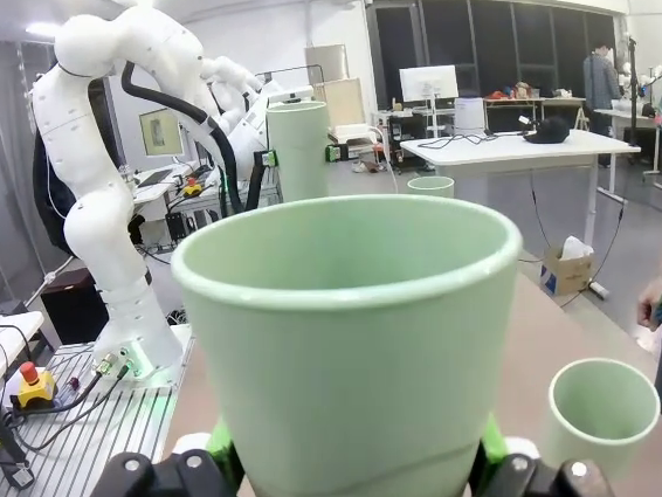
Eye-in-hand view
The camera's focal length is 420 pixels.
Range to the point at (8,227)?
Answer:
around 3.24 m
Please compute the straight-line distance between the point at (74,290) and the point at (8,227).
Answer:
around 2.21 m
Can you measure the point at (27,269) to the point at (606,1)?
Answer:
around 8.34 m
